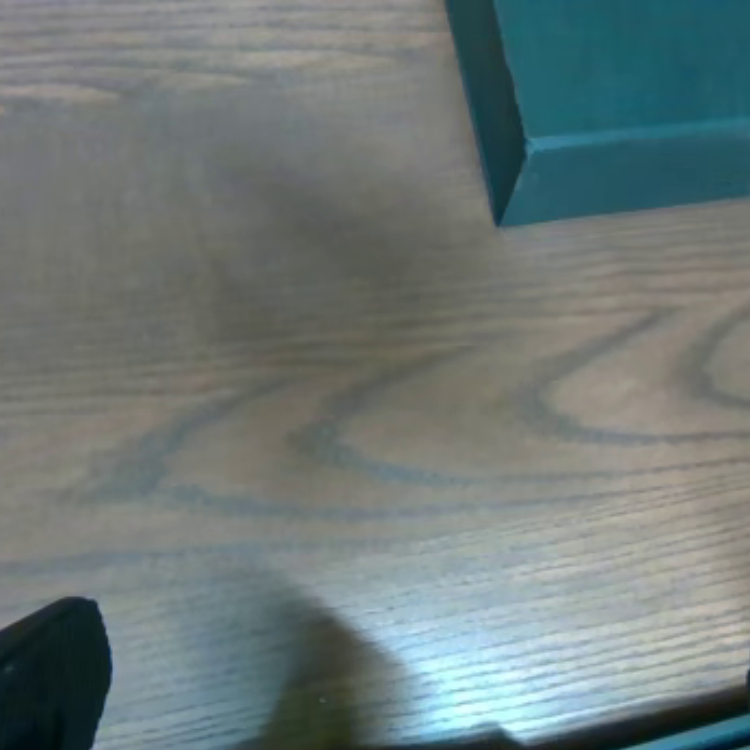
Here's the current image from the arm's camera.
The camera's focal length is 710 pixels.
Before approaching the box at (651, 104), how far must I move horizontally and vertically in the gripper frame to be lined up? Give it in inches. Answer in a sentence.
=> The sideways and vertical offset from the gripper's axis to the box at (651, 104) is 4.2 in to the right and 1.9 in up.
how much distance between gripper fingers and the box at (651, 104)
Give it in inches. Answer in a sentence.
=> Right now, the box at (651, 104) is 12.1 in from the gripper tips.
